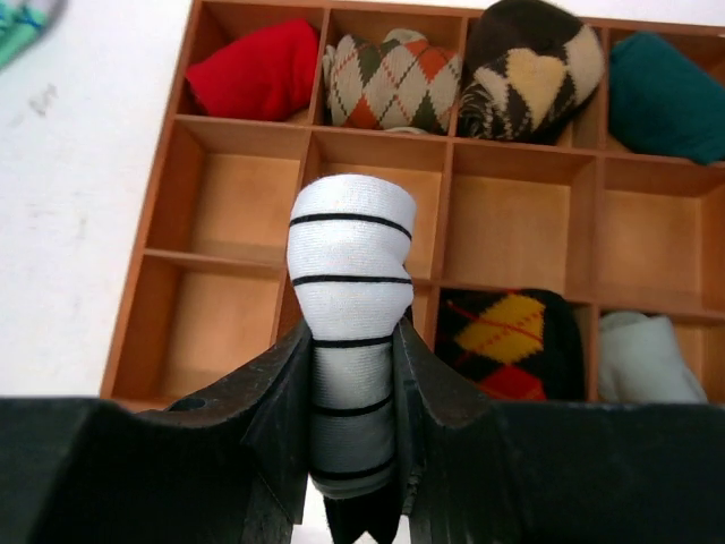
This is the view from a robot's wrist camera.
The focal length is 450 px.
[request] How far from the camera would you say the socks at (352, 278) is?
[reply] 12 centimeters
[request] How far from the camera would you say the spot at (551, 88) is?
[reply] 24 centimeters
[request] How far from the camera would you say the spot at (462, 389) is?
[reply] 8 centimeters
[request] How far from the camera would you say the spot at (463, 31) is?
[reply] 27 centimeters
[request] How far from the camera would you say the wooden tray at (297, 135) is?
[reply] 27 centimeters
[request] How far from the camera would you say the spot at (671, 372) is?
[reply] 23 centimeters
